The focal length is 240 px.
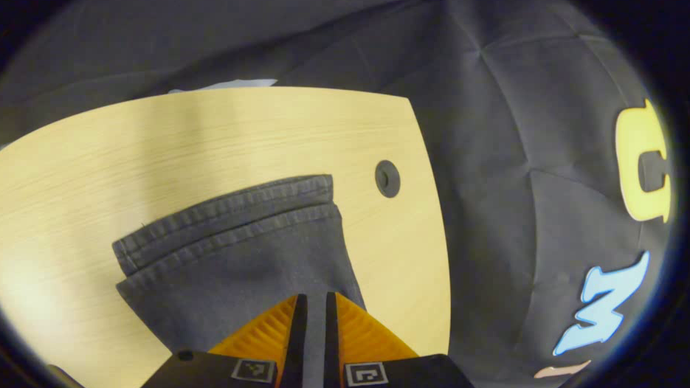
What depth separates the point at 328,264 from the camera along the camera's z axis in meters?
0.274

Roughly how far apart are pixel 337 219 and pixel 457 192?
0.491 meters

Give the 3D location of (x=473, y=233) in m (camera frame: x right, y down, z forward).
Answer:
(0.382, 0.128, 0.616)

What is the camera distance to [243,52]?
2.416ft

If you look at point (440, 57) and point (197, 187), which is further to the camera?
point (440, 57)

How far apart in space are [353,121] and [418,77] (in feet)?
1.688

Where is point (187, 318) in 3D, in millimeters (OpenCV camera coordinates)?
(-140, 129, 150)

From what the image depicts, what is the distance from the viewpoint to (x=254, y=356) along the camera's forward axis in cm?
6.6

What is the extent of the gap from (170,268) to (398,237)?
338 mm

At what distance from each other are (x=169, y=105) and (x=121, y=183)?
0.104m

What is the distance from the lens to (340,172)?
0.322 metres

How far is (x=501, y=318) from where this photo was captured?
53.9 cm

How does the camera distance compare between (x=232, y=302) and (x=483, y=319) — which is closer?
(x=232, y=302)

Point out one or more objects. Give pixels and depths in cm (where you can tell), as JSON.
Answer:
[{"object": "table", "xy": [93, 151]}, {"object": "jeans", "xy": [233, 262], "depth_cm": 19.9}]

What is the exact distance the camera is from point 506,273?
543 millimetres

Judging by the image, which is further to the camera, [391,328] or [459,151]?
[459,151]

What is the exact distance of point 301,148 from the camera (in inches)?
11.16

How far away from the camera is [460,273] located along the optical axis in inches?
25.47
